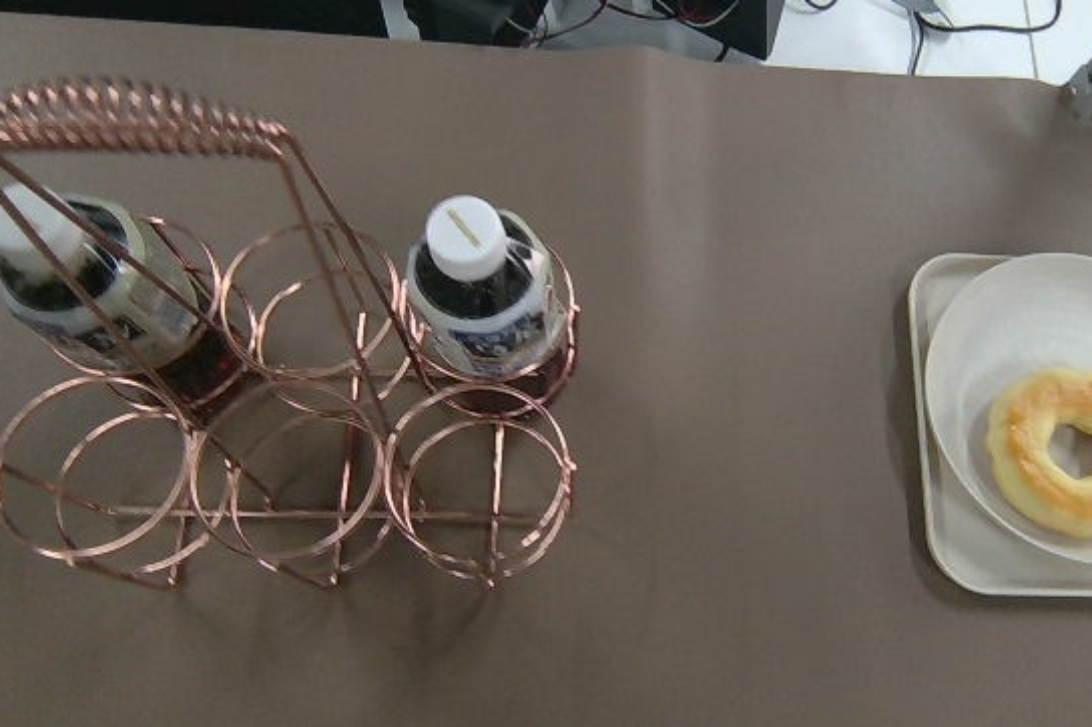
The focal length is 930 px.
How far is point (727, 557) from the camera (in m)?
0.549
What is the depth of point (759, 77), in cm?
67.1
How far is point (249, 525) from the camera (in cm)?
53.2
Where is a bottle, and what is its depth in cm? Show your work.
Location: (478, 276)
Edges: (424, 317), (548, 255)
Apparent size = sqrt((548 - 424)**2 + (317 - 255)**2) = 139 px
Actual size ~ 5.9 cm
Depth = focal length * actual size / apparent size = 930 * 5.9 / 139 = 39.5 cm
